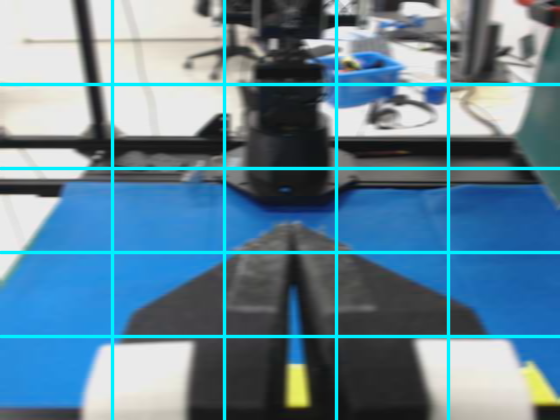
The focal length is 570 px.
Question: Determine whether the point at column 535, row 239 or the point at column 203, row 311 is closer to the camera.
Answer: The point at column 203, row 311

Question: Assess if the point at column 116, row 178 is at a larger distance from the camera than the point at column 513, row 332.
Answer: Yes

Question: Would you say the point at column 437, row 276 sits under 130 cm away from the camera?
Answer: Yes

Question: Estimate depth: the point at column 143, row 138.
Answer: 104.6 cm

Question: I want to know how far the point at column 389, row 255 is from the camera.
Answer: 70.5 cm

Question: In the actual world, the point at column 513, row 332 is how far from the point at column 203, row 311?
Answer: 55.6 cm

